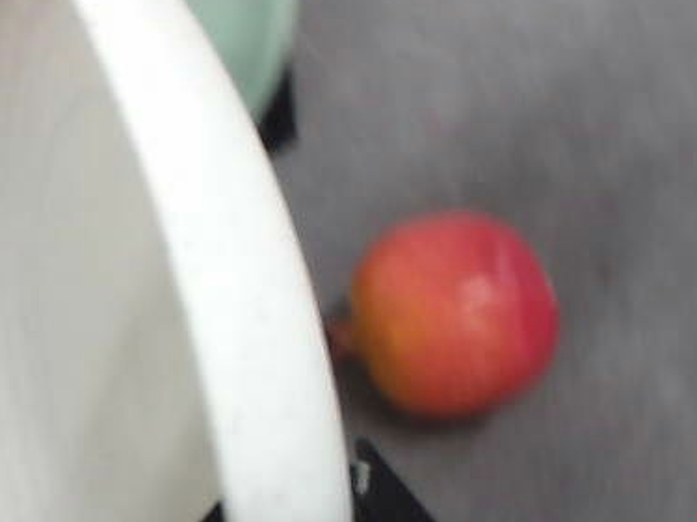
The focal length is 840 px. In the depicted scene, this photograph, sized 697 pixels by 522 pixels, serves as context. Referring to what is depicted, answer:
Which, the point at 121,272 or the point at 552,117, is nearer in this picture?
the point at 121,272

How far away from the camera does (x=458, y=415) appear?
338 millimetres

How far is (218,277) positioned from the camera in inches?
3.11

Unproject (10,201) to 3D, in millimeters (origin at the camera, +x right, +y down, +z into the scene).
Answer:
(-84, -15, 208)

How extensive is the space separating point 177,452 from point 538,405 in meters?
0.206

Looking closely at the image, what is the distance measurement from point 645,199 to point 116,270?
0.995ft

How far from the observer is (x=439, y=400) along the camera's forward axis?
1.021 feet

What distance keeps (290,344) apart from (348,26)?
45.9 centimetres

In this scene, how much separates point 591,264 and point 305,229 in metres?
0.134

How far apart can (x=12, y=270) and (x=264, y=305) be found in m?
0.159

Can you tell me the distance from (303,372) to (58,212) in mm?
125

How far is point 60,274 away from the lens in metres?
0.198

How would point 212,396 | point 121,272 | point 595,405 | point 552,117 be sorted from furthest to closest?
point 552,117
point 595,405
point 121,272
point 212,396

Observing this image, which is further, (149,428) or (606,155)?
(606,155)

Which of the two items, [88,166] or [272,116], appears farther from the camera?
[272,116]

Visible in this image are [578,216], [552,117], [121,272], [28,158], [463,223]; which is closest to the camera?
[121,272]

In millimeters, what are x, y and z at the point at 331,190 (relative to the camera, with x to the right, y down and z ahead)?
(-9, -36, 428)

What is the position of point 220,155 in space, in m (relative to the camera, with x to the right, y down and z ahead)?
(-0.013, -0.011, 0.086)

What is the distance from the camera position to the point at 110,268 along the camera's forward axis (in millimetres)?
176

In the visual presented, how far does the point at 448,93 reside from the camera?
47.0cm

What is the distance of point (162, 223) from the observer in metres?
0.078

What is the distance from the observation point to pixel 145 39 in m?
0.089

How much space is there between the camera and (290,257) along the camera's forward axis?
0.087 metres
